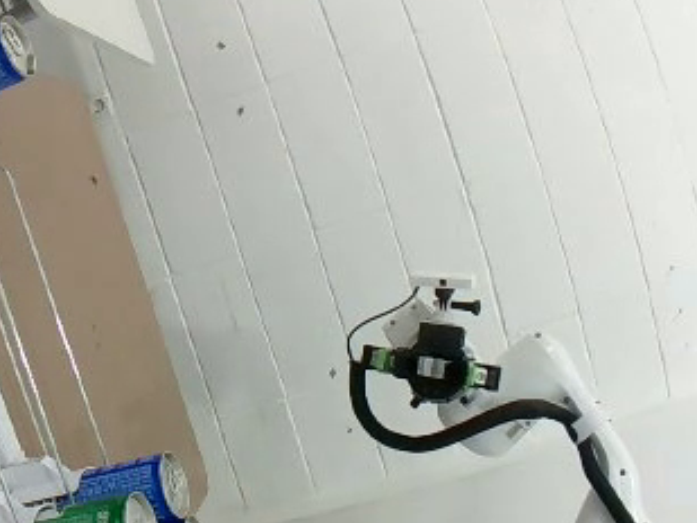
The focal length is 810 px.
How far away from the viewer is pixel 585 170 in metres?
1.95

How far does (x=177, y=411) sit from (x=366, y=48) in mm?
1176

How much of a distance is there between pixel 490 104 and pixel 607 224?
0.41 m

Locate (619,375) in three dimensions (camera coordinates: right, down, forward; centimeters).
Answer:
(69.6, 27.0, 199.7)

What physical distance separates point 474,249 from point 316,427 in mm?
600

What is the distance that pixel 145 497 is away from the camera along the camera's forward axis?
0.52m

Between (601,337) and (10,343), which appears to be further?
(601,337)

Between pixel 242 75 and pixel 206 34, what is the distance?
0.14 m

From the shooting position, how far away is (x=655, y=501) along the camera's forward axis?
1985 millimetres

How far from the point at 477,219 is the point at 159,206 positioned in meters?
0.79

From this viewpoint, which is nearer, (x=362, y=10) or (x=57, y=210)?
(x=57, y=210)

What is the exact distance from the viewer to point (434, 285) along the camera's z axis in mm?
929

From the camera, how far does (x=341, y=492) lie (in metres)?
2.06

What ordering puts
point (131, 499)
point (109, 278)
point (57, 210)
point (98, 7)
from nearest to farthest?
1. point (131, 499)
2. point (57, 210)
3. point (109, 278)
4. point (98, 7)

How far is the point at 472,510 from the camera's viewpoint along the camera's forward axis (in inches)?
77.50

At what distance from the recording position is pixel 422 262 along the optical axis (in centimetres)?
199.5

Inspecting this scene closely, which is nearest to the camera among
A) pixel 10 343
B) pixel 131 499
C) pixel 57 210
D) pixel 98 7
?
pixel 131 499

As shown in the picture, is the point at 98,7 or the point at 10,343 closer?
the point at 10,343

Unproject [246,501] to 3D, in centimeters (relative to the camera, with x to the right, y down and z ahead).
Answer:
(-26.2, 63.4, 207.5)

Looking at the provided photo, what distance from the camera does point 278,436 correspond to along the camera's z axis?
6.742ft

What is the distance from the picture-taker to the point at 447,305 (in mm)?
915

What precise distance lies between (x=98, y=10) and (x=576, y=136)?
3.814 feet

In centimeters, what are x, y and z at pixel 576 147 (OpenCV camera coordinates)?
(55.9, -28.6, 194.3)
